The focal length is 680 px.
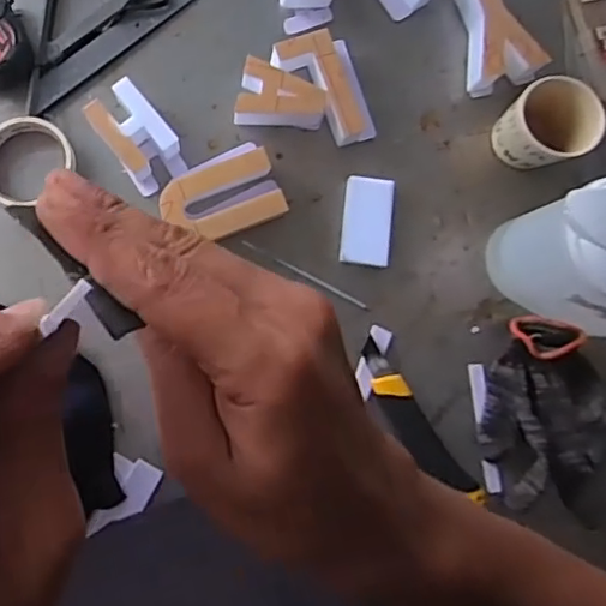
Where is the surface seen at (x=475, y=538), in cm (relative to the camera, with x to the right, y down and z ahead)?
(6.6, 9.0, 31.6)

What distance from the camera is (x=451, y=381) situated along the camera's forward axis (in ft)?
2.274

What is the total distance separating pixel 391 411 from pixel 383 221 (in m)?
0.172

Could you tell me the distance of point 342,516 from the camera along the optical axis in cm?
25.0

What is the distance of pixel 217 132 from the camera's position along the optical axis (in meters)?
0.668

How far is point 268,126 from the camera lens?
66.9cm

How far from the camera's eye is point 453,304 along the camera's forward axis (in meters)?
0.696

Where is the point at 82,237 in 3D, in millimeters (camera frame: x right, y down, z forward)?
(-66, -20, 197)

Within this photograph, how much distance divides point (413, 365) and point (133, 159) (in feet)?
1.068

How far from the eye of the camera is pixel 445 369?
2.271ft

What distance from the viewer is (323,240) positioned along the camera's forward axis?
679 millimetres

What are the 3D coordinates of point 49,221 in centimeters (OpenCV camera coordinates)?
(-7.8, -2.5, 19.9)

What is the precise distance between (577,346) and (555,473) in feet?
0.384

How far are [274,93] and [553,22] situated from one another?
340mm

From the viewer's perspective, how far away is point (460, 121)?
0.709 meters

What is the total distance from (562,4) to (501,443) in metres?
0.460

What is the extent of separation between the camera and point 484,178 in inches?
27.95

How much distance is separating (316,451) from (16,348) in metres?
0.096
